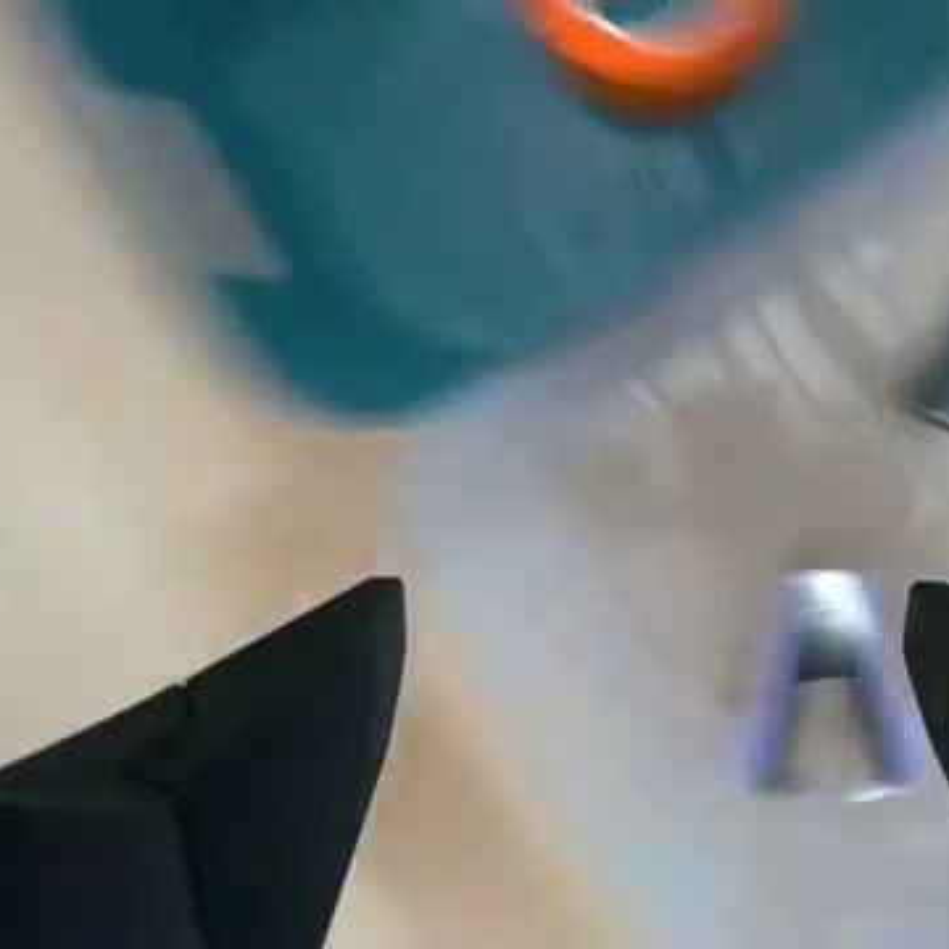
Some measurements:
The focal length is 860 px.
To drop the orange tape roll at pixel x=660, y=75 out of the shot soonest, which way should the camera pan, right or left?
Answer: Left.
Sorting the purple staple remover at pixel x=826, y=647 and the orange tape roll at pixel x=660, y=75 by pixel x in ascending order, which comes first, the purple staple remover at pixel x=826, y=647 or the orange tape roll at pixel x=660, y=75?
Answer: The orange tape roll.
